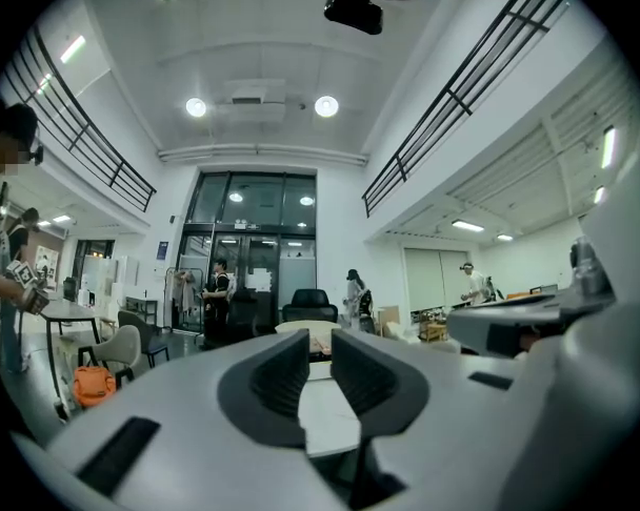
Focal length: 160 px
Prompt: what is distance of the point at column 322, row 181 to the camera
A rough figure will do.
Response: About 408 centimeters.

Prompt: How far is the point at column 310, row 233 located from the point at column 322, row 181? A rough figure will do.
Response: About 154 centimeters.

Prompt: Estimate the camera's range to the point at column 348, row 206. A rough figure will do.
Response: About 400 centimeters.

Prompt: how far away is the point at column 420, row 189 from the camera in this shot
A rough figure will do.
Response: About 203 centimeters.

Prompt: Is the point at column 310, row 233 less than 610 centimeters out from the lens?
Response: Yes.

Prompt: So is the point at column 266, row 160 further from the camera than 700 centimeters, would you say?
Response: No.

